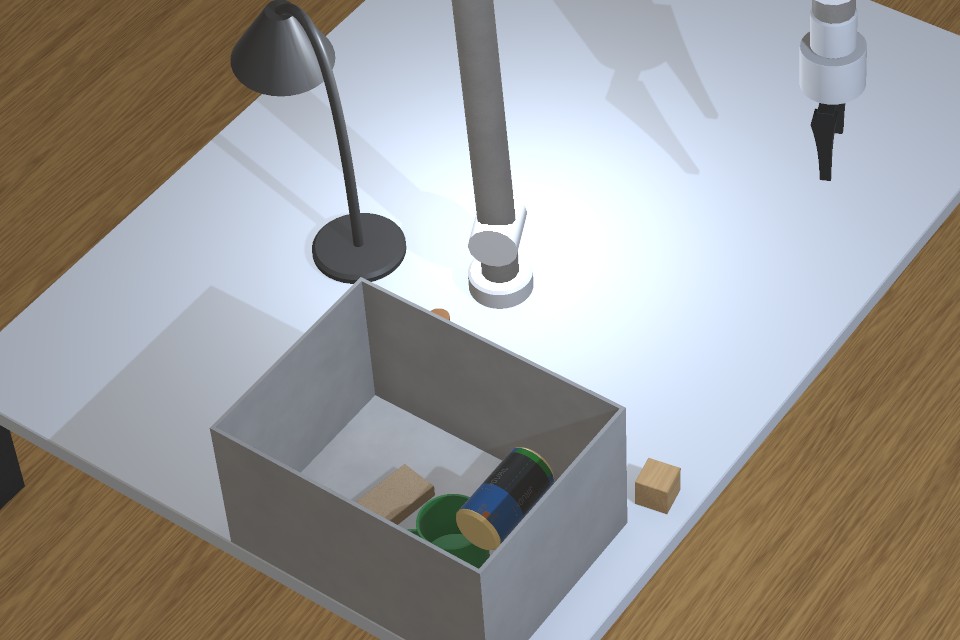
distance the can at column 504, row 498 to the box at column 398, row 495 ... 21 cm
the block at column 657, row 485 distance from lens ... 331 cm
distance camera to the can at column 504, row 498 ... 318 cm
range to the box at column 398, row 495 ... 335 cm
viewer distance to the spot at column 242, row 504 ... 326 cm
